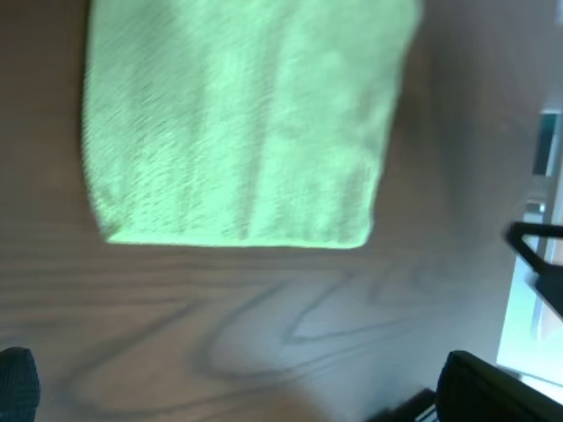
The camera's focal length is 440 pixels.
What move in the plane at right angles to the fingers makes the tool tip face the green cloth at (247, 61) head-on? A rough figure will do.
right: 0.01m / up: 0.04m

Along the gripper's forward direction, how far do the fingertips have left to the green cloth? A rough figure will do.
0.23m

